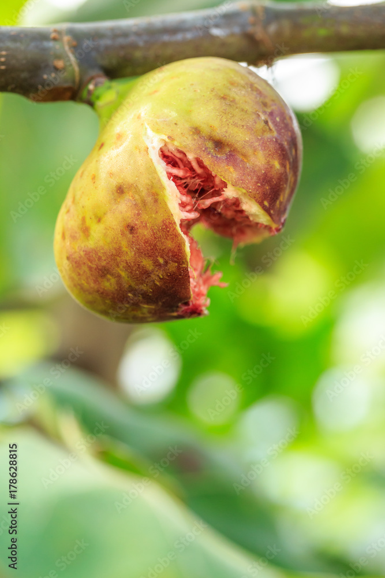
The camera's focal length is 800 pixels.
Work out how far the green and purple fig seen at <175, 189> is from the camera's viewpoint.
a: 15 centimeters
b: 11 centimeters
a

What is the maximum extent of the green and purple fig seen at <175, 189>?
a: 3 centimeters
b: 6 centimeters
b

